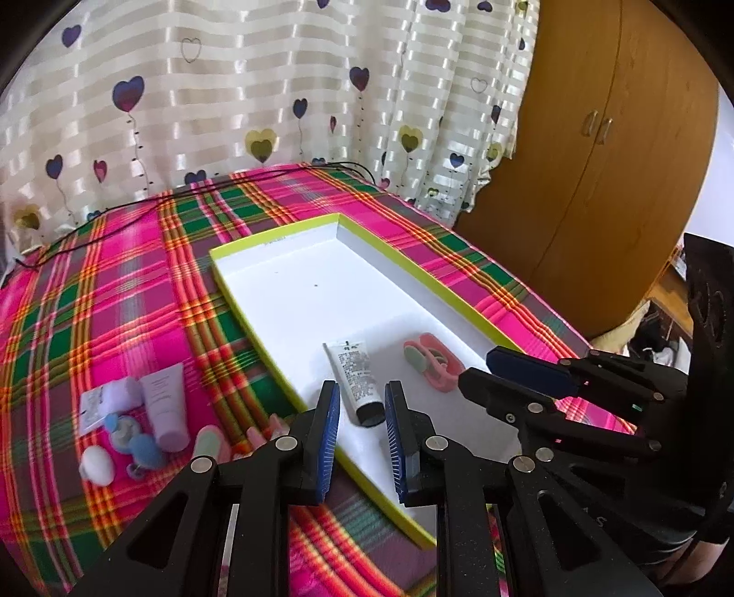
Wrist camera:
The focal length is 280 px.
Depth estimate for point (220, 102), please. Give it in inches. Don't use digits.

Fourteen inches.

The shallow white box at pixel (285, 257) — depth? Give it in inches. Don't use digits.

Eleven inches.

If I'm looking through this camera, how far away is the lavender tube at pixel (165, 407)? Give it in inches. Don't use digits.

Five inches.

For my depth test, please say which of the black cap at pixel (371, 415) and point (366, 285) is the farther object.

Point (366, 285).

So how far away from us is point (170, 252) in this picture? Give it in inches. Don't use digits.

Eleven inches.

